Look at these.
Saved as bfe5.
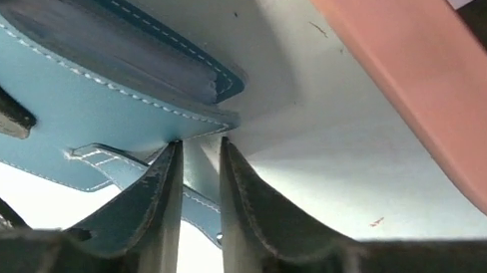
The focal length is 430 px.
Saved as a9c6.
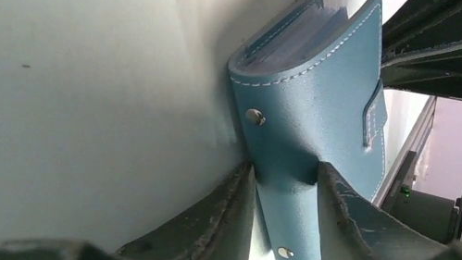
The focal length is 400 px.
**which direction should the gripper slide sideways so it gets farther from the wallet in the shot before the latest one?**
Right.

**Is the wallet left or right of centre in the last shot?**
Right.

